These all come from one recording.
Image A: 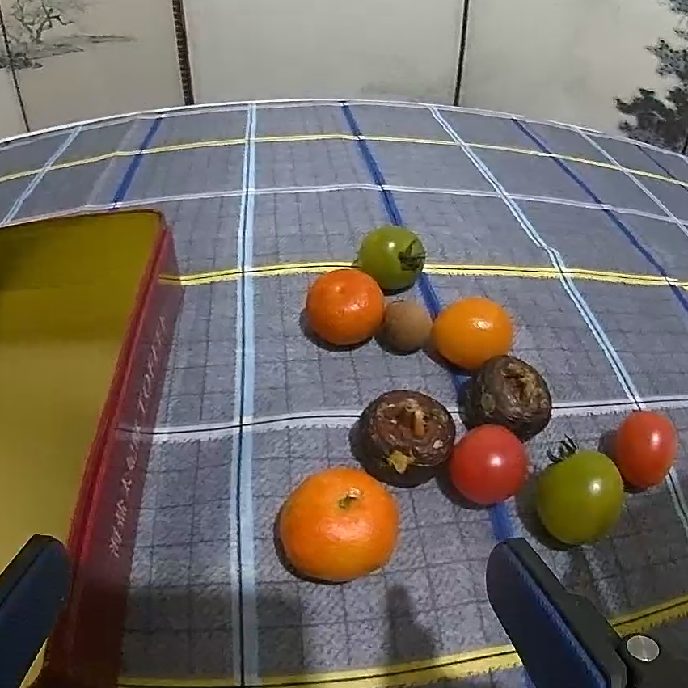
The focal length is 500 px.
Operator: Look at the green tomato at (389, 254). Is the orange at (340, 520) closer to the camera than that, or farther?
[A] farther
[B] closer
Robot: B
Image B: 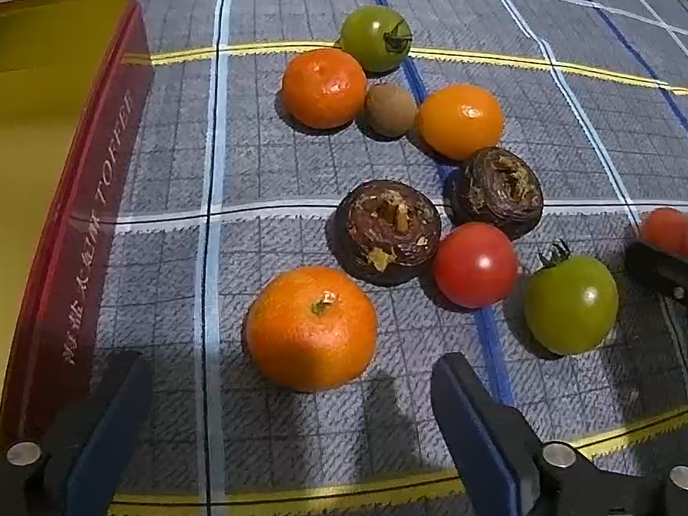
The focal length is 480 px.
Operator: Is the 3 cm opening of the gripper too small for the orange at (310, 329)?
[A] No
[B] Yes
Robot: B
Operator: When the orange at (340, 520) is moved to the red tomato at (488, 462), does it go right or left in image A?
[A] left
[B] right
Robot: B
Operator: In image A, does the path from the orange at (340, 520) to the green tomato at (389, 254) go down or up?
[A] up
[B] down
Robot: A
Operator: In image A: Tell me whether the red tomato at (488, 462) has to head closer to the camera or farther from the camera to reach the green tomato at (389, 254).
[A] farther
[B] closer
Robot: A
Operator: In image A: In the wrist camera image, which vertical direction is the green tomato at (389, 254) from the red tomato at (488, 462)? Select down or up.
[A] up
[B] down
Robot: A
